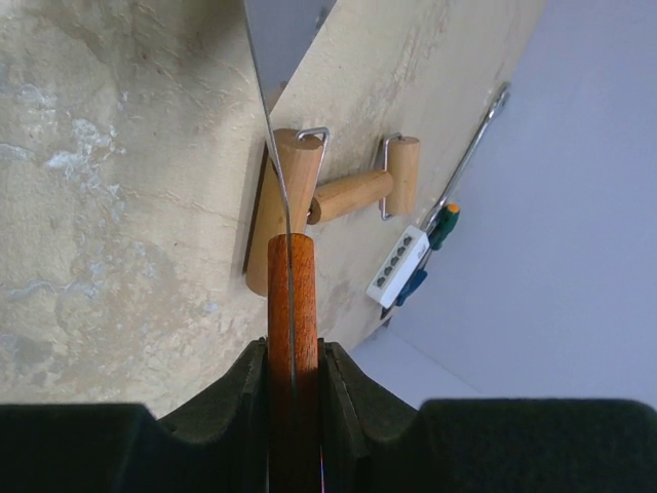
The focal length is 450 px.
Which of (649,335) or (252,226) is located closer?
(252,226)

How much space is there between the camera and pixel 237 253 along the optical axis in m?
0.28

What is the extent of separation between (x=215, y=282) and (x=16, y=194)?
140 millimetres

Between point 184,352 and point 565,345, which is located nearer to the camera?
point 184,352

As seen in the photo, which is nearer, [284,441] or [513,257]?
[284,441]

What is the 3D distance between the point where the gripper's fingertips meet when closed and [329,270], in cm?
27.7

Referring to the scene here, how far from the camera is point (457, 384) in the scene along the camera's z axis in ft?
2.48

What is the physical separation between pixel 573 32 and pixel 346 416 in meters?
0.63

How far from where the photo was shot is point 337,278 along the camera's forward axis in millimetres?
453

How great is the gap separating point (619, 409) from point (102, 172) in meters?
0.18

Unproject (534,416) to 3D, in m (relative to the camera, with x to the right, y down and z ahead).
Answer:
(0.016, 0.013, 0.034)

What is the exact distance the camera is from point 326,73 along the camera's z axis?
0.860 feet

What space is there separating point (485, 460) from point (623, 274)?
66.3 cm

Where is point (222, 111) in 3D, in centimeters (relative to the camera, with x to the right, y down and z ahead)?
(-5.1, -6.4, 21.0)

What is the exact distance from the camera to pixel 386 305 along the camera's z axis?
1.913 feet

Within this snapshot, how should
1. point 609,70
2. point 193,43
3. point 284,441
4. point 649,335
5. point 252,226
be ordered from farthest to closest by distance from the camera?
point 649,335 > point 609,70 > point 252,226 > point 193,43 > point 284,441

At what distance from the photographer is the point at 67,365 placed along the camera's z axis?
20.9 cm

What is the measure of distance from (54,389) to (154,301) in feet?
0.21

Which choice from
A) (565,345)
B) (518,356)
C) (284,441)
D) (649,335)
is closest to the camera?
(284,441)

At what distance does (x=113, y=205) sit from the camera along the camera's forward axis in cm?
18.5

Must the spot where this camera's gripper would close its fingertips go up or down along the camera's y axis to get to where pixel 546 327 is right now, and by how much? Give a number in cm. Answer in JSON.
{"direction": "down", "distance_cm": 8.9}

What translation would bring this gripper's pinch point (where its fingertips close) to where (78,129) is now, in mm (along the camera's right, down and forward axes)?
(-80, -70, 8)

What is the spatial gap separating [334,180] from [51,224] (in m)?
0.21

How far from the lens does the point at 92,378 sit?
0.23 metres

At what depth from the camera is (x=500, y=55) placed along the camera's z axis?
51.8 cm

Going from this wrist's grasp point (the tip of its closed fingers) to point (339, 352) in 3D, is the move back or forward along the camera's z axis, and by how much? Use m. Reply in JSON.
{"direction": "back", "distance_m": 0.032}

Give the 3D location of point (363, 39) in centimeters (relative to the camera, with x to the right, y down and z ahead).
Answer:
(2.1, -12.7, 27.6)
